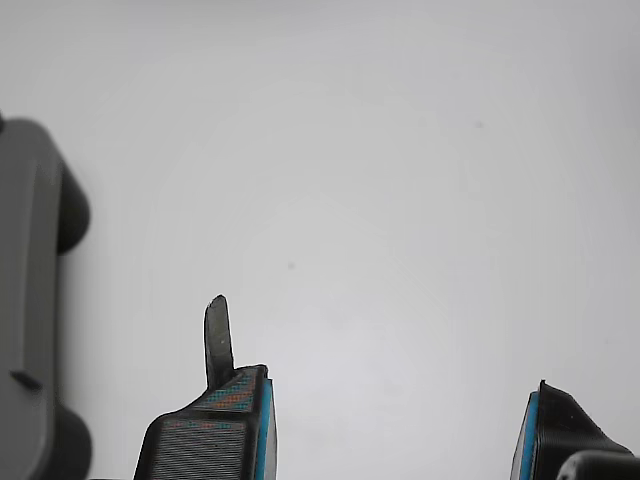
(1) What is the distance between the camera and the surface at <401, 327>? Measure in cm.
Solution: The surface at <401, 327> appears at a camera distance of 29.6 centimeters.
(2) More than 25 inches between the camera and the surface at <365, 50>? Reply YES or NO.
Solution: NO
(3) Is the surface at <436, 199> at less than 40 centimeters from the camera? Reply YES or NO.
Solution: YES
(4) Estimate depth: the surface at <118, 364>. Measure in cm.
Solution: The estimated depth of the surface at <118, 364> from the camera is 29.1 centimeters.
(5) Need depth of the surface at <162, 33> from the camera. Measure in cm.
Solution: From the viewpoint of this photo, the surface at <162, 33> is 37.1 centimeters away.
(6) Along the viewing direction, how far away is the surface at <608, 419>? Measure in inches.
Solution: The surface at <608, 419> lies at roughly 10.8 inches from the camera.
